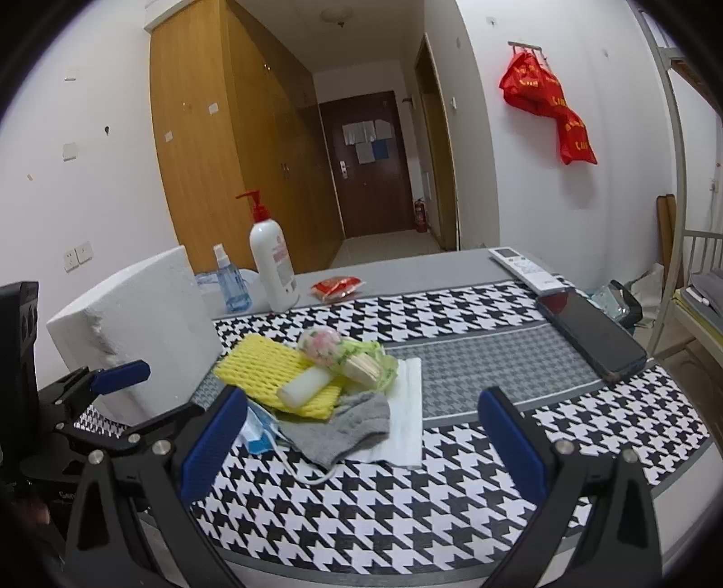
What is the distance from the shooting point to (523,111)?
2.917ft

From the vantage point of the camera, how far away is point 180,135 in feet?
3.700

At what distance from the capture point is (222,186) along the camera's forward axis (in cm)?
129.2

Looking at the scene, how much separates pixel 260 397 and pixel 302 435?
0.047 meters

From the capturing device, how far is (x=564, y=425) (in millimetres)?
163

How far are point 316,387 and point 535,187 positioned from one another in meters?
1.381

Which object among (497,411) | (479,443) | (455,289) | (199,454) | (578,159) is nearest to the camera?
(199,454)

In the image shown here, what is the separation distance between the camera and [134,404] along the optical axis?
0.672 feet

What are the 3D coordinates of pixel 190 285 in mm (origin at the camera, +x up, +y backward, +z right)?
(29, -309, -221)

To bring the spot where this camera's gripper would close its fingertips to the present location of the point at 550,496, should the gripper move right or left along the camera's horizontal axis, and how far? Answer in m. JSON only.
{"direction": "right", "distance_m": 0.046}

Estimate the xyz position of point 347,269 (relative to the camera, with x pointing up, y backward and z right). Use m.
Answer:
(0.078, -0.556, -0.030)

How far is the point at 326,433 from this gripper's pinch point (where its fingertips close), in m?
0.101

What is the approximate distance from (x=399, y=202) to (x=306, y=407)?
3814mm

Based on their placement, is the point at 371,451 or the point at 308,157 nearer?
the point at 371,451

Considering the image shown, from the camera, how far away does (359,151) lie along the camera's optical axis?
3.344 m

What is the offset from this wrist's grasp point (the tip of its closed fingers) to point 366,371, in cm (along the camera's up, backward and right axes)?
(-1.6, -9.6, 0.3)

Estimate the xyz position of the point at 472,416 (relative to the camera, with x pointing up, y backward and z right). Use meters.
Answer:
(-0.089, -0.201, 0.090)

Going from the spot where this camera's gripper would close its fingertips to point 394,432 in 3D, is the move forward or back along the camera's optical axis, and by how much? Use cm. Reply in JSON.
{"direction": "forward", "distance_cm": 6.8}

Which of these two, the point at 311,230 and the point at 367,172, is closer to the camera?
the point at 311,230

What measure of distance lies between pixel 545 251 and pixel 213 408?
5.070 feet

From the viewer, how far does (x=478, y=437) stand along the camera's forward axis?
0.182 meters

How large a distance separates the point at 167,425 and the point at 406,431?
16.5 cm

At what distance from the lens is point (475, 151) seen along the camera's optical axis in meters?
1.258

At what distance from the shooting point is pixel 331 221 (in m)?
3.280

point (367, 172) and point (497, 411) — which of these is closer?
point (497, 411)

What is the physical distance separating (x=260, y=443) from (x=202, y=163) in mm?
1608

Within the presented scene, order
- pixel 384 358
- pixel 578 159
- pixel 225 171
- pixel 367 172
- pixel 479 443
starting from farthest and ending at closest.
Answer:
pixel 367 172 → pixel 225 171 → pixel 578 159 → pixel 384 358 → pixel 479 443
